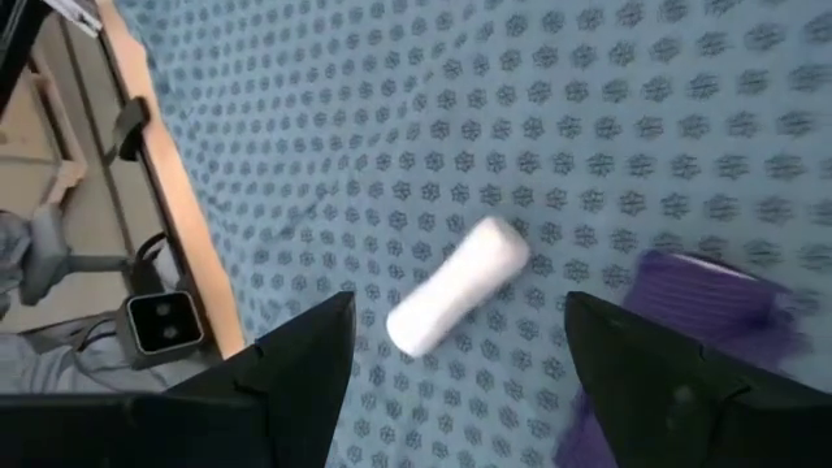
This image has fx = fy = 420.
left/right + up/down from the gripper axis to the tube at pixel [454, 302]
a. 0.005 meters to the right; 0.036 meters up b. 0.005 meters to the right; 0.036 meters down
b
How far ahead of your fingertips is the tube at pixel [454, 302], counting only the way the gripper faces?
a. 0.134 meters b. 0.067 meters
b
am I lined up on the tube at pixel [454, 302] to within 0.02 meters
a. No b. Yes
a
